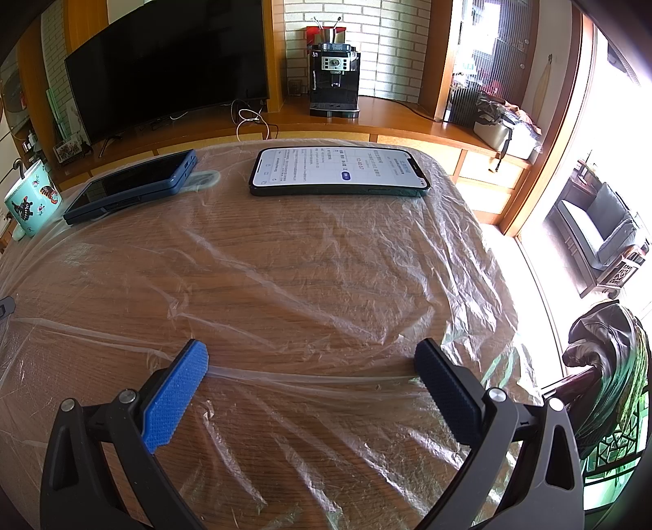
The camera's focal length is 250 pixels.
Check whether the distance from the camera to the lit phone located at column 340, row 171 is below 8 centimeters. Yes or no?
No.

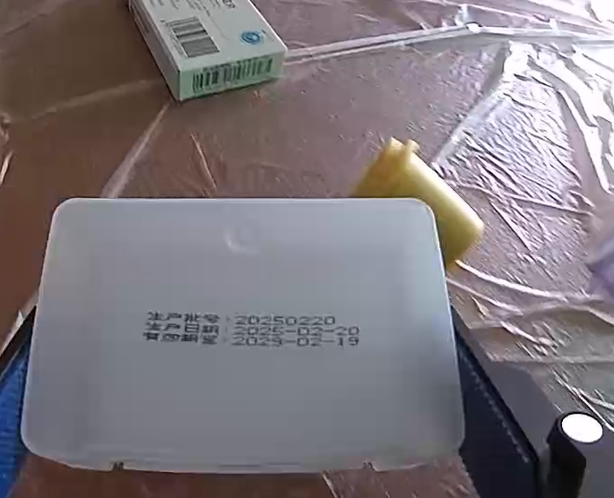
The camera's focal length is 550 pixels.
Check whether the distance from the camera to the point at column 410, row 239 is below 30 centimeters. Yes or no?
Yes.

